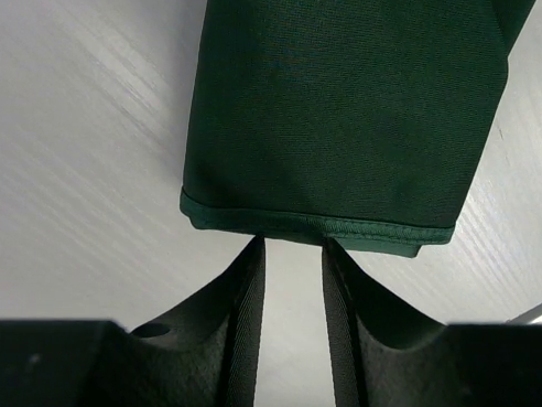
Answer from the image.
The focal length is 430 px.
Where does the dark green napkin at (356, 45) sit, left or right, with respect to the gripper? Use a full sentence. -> The dark green napkin at (356, 45) lies to the gripper's right.
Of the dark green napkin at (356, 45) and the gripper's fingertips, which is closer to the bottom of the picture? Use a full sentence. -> The gripper's fingertips are nearer the bottom of the picture than the dark green napkin at (356, 45).
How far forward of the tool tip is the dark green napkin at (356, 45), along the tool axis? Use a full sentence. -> Depth-wise, along the approach, the dark green napkin at (356, 45) lies in front of the fingers by 1 inch.
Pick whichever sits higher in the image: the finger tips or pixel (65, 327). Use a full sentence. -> The finger tips are higher in the image.
